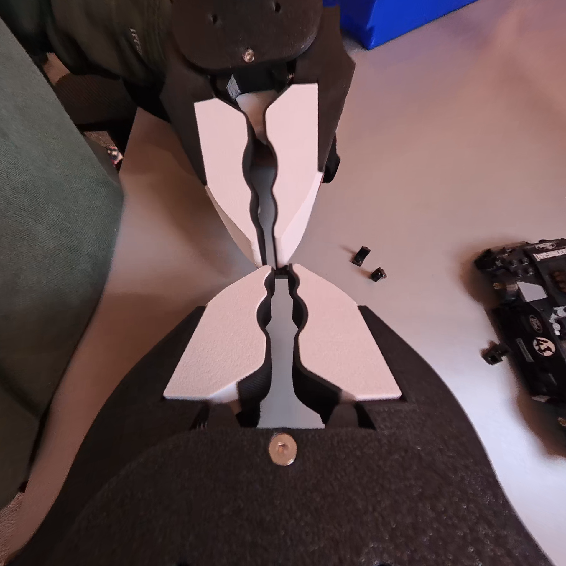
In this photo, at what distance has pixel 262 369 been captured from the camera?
0.07 metres

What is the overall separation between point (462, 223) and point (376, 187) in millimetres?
83

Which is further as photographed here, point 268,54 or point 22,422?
point 22,422

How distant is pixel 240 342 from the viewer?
80 millimetres

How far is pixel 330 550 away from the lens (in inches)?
1.48

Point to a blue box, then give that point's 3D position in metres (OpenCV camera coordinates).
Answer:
(413, 18), at (0.151, -0.305, 0.273)

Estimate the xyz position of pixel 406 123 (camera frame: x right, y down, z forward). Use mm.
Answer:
(128, -166, 247)

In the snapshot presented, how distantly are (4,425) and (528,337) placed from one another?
342 mm

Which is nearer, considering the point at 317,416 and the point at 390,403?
the point at 390,403

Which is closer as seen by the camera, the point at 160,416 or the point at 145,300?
the point at 160,416

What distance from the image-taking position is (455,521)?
0.04 m

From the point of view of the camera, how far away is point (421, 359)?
2.90 inches

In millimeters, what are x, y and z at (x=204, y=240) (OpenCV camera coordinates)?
(-70, -37, 211)

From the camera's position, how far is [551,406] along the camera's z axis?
159mm

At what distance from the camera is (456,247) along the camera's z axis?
20.7 centimetres

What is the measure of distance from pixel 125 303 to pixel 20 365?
68mm

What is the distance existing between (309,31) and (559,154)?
0.953 feet

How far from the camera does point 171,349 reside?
77mm
